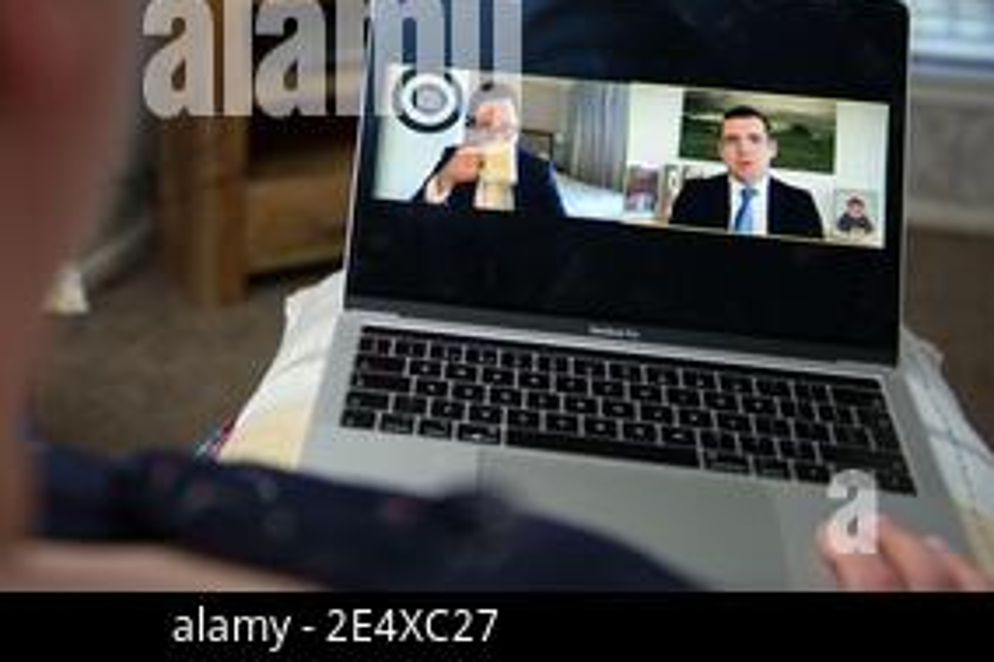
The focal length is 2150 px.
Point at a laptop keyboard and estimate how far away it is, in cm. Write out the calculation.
Position in the image: (624, 404)
Endpoints: (351, 383), (897, 439)
Span in pixels = √((897 − 351)² + (439 − 383)²) = 549 px
Real span ≈ 26.7 cm
Distance from the camera = focal length × real span / span in pixels = 2150 × 26.7 / 549 = 104.6 cm
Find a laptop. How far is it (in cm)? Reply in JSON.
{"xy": [631, 264], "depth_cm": 111.4}
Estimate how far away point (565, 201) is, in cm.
111.5
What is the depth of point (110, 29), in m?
0.609
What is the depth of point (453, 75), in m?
1.123
